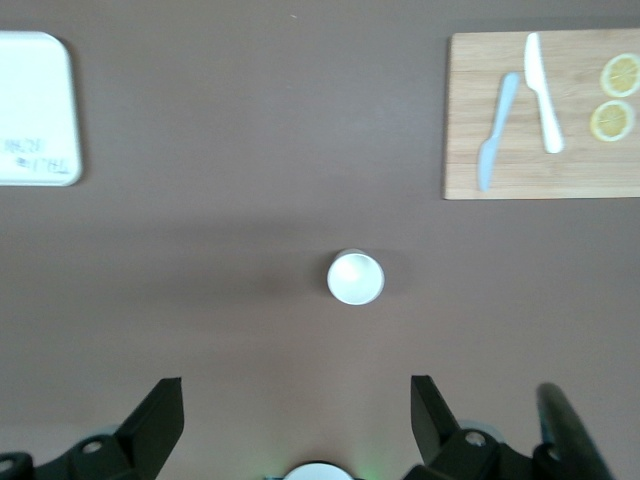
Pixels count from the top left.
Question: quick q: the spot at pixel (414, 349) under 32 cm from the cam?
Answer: no

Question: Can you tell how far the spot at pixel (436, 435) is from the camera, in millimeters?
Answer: That's 115 mm.

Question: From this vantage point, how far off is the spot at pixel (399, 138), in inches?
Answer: I'd estimate 23 in.

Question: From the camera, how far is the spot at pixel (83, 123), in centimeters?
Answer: The spot at pixel (83, 123) sits about 59 cm away.

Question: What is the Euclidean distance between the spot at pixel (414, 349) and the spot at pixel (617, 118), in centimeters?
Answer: They're about 47 cm apart.

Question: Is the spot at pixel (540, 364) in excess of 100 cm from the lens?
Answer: no

